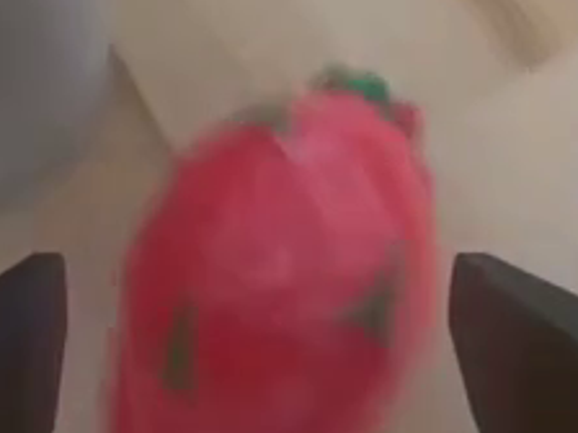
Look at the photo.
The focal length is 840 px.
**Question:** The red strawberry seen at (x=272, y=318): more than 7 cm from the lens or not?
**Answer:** Yep

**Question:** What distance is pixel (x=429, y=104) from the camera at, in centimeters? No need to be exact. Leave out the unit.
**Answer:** 17

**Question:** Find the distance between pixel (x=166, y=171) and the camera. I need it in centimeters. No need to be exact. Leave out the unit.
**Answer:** 17

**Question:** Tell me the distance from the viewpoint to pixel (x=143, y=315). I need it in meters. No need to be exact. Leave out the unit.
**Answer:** 0.12

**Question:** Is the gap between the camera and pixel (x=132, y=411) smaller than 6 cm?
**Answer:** Nope

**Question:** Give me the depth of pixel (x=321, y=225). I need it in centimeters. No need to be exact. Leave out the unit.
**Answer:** 11

